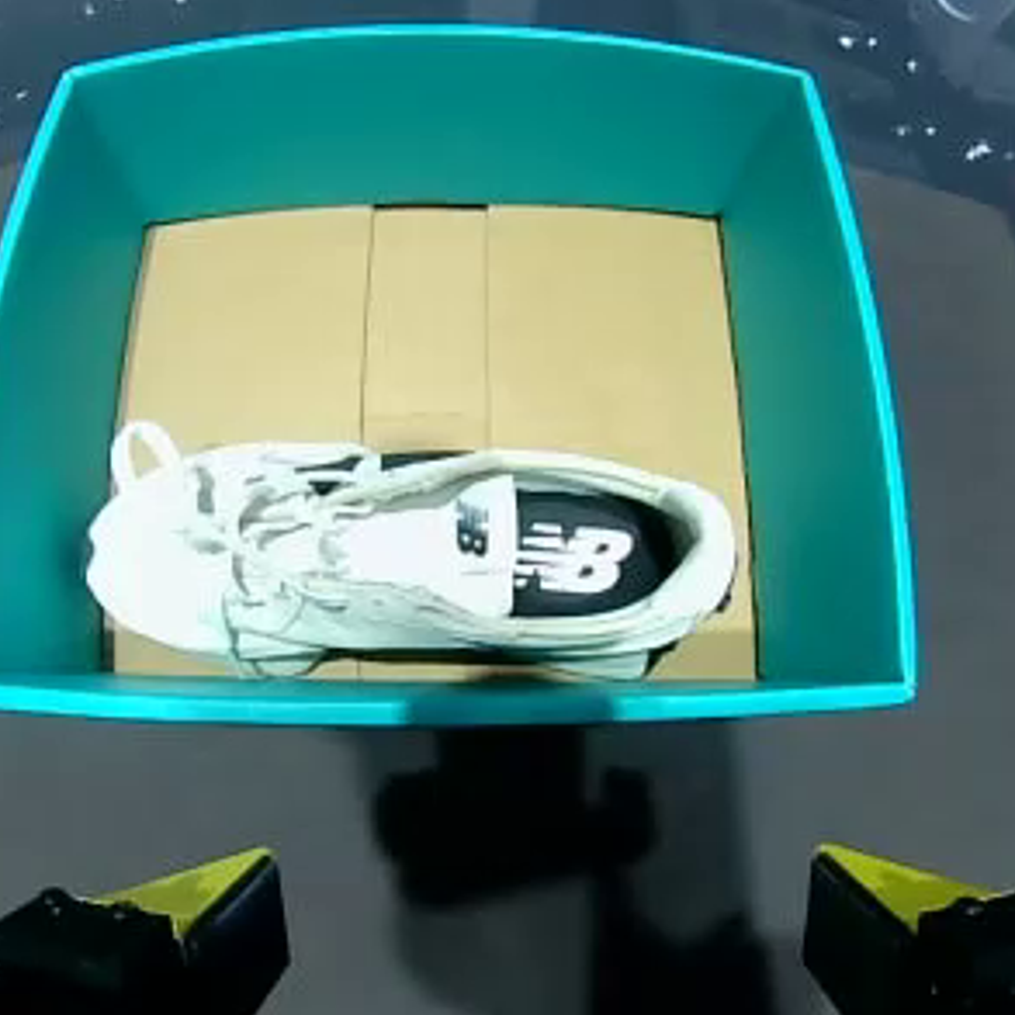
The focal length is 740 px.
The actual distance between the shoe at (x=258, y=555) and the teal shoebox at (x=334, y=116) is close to 23 cm.
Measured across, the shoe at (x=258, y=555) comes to 7 cm.
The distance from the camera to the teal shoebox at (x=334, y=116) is 30 cm.
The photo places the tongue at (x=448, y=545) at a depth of 27 cm.
